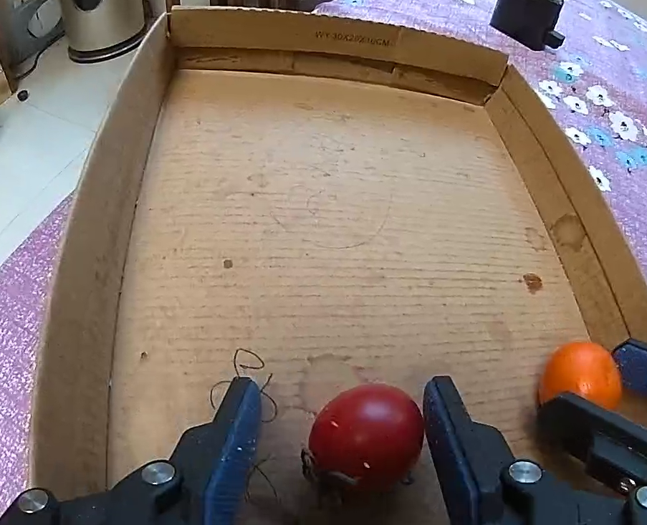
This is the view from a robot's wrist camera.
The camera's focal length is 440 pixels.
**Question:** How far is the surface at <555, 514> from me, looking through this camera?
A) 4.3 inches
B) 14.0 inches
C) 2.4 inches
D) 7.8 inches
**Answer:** C

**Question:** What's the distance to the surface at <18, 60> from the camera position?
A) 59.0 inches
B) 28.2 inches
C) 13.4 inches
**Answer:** A

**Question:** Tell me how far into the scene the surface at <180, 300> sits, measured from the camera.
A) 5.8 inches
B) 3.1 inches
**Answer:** A

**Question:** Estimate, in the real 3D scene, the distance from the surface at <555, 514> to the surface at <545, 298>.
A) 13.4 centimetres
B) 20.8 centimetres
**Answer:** A

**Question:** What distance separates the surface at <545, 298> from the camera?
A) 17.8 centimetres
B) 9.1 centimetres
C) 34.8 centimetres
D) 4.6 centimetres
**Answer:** A

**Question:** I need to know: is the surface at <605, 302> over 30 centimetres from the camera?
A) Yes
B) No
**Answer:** B

